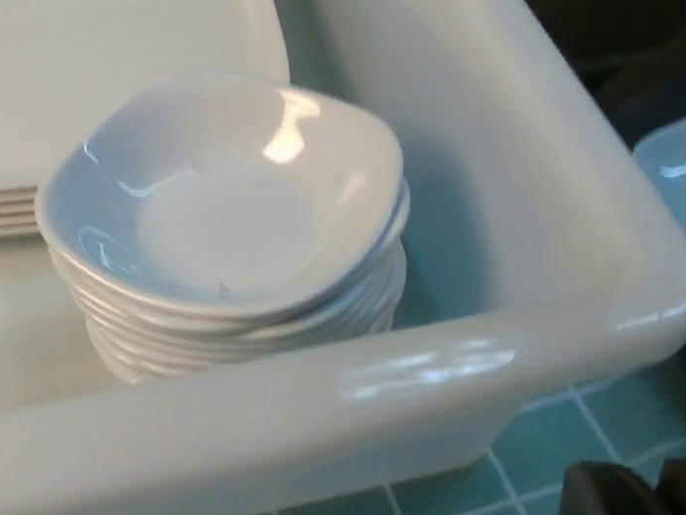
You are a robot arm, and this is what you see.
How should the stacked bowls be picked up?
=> Grip them gently but firmly by the rim, lifting one at a time so the stack doesn't topple.
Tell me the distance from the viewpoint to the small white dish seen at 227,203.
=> I'd estimate 35.1 centimeters.
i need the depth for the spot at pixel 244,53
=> Maybe 47.4 centimeters.
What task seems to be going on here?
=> It looks like dishes are being handled or sorted, though the exact task isn't clear from this one photo.
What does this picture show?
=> A stack of shiny white bowls sits beside a stack of white plates in a white basin or tub, with teal tiles visible below its edge.
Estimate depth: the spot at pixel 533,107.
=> Roughly 31.8 centimeters.
